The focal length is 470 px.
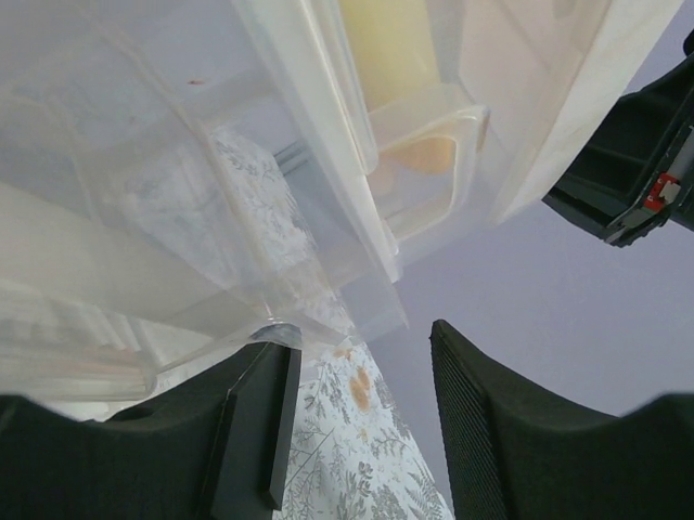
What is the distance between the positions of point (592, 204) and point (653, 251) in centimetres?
45.5

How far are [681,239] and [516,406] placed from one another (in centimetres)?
66.5

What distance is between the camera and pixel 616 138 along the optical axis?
230 millimetres

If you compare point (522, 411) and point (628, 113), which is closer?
point (522, 411)

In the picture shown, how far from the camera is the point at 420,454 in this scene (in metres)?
0.594

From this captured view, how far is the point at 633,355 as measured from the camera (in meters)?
0.600

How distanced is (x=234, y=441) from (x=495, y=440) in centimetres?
4.2

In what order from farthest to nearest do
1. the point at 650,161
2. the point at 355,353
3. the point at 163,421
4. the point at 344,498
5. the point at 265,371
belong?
the point at 355,353, the point at 344,498, the point at 650,161, the point at 265,371, the point at 163,421

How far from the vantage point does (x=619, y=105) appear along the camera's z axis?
234mm

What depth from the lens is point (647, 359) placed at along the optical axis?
1.953 ft

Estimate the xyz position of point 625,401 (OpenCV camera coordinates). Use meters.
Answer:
(0.373, 0.190, 0.601)

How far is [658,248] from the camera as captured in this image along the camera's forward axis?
598mm

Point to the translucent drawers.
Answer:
[232, 164]

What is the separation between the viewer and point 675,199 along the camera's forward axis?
0.677ft

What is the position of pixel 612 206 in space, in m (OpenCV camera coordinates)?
(0.135, -0.027, 0.229)

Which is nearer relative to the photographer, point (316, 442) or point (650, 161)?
point (650, 161)

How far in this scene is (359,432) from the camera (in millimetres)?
465

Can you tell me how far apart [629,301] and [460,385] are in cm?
62.3
